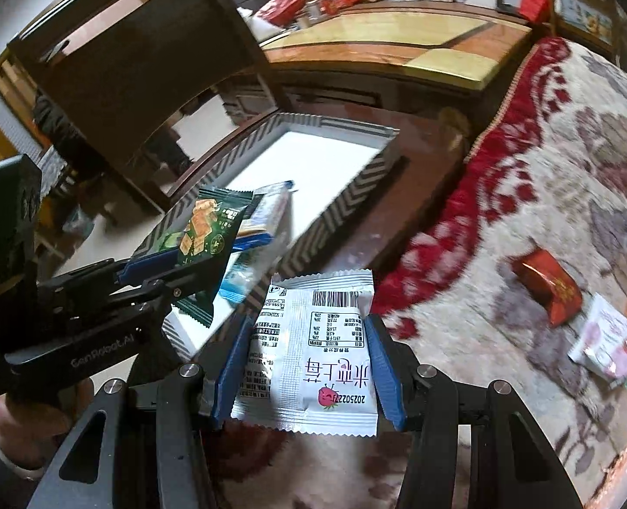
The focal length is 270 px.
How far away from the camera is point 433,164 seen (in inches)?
10.91

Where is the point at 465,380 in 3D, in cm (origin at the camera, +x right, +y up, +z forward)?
(11.8, -9.6, 16.7)

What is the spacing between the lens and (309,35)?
83.6 cm

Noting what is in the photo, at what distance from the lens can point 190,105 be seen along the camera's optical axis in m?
2.023

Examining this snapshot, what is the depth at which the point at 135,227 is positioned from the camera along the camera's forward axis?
1312 millimetres

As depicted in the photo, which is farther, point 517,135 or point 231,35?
point 231,35

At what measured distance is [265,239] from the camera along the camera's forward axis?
9.24 inches

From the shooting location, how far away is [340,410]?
0.294ft

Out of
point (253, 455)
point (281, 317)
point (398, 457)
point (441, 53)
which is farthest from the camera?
point (441, 53)

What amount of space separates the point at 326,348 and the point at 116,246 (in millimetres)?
1681

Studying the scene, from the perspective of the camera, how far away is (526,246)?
0.200 meters

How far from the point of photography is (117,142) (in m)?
0.336

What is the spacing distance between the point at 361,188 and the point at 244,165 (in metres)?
0.217

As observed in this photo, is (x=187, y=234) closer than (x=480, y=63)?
Yes

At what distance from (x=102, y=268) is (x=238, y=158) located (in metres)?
0.291

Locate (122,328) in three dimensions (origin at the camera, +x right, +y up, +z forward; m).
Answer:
(-0.079, -0.031, 0.088)

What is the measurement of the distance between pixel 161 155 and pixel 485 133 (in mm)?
1351
